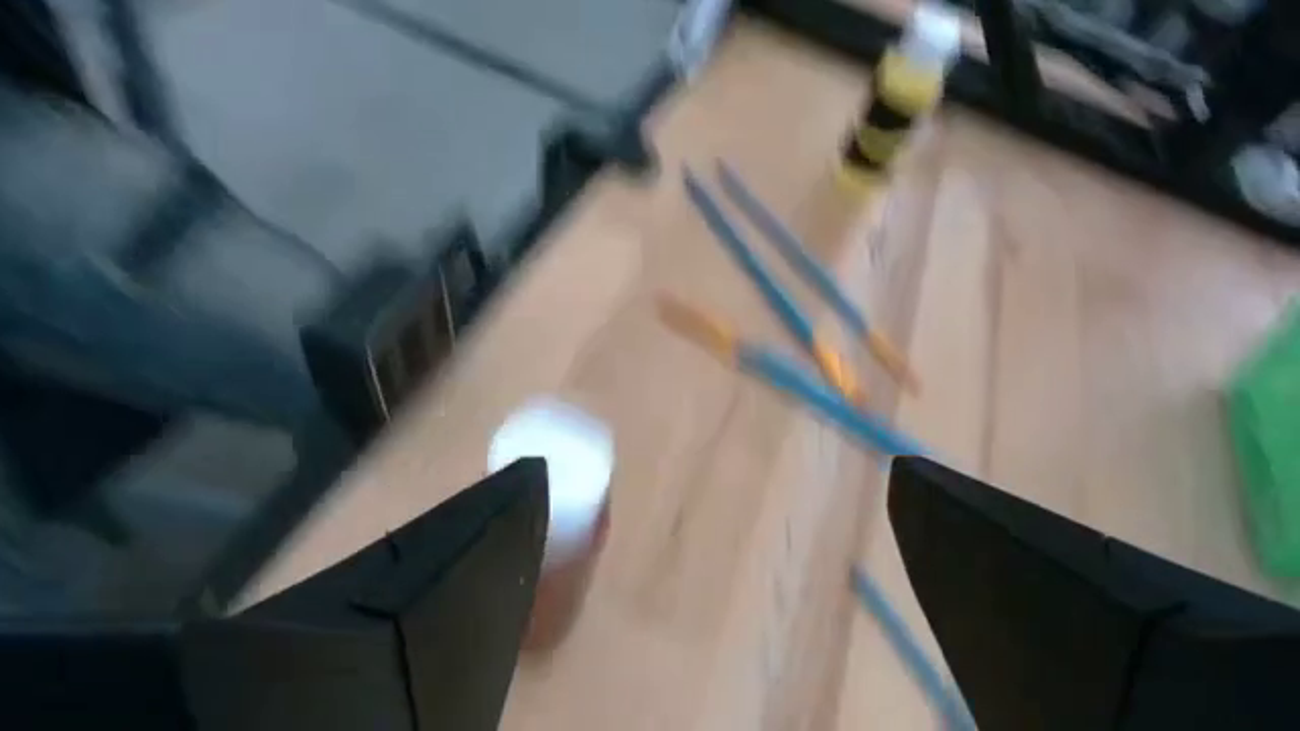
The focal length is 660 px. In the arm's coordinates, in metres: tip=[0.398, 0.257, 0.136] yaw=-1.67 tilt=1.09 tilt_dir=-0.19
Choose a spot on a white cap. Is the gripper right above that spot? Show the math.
White cap: at (553, 433)
Where the gripper would land: (614, 701)
Error right in the image: about -0.028 m
Error up in the image: about 0.030 m
Image right, in the arm's axes = (cos(yaw), sin(yaw)) = (cos(-1.67), sin(-1.67)) = (-0.099, -0.995)
Image up, in the arm's axes = (-sin(yaw), cos(yaw)) = (0.995, -0.099)
Move = error right * image right + error up * image up = -0.028 * (-0.099, -0.995) + 0.030 * (0.995, -0.099) = (0.033, 0.025) m
New position = tip + move = (0.398, 0.257) + (0.033, 0.025) = (0.431, 0.282) m
Length of the move = sqrt(0.033^2 + 0.025^2) = 0.041 m
Lined up (within 0.02 m)? 0.041 >= 0.02, so no
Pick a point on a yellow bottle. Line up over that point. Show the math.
Yellow bottle: at (915, 68)
Where the gripper would land: (614, 701)
Error right in the image: about 0.138 m
Error up in the image: about 0.292 m
Image right, in the arm's axes = (cos(yaw), sin(yaw)) = (cos(-1.67), sin(-1.67)) = (-0.099, -0.995)
Image up, in the arm's axes = (-sin(yaw), cos(yaw)) = (0.995, -0.099)
Move = error right * image right + error up * image up = 0.138 * (-0.099, -0.995) + 0.292 * (0.995, -0.099) = (0.277, -0.166) m
New position = tip + move = (0.398, 0.257) + (0.277, -0.166) = (0.675, 0.091) m
Length of the move = sqrt(0.277^2 + (-0.166)^2) = 0.323 m
Lined up already (within 0.02 m)? 0.323 >= 0.02, so no
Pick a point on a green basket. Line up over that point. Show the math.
Green basket: at (1266, 378)
Where the gripper would land: (614, 701)
Error right in the image: about 0.324 m
Error up in the image: about 0.157 m
Image right, in the arm's axes = (cos(yaw), sin(yaw)) = (cos(-1.67), sin(-1.67)) = (-0.099, -0.995)
Image up, in the arm's axes = (-sin(yaw), cos(yaw)) = (0.995, -0.099)
Move = error right * image right + error up * image up = 0.324 * (-0.099, -0.995) + 0.157 * (0.995, -0.099) = (0.124, -0.338) m
New position = tip + move = (0.398, 0.257) + (0.124, -0.338) = (0.522, -0.081) m
Length of the move = sqrt(0.124^2 + (-0.338)^2) = 0.360 m
Lined up already (within 0.02 m)? 0.360 >= 0.02, so no
